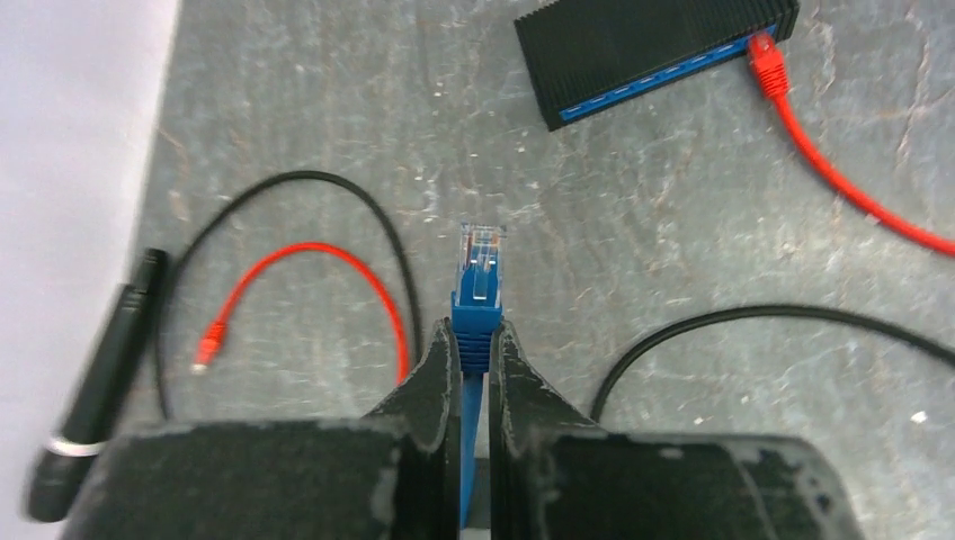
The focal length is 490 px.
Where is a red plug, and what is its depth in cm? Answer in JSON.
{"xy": [767, 64], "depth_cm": 25.4}
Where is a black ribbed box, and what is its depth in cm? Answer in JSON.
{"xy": [608, 47], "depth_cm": 27.6}
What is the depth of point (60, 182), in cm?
40.4
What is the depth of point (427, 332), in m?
0.33
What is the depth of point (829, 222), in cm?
25.0
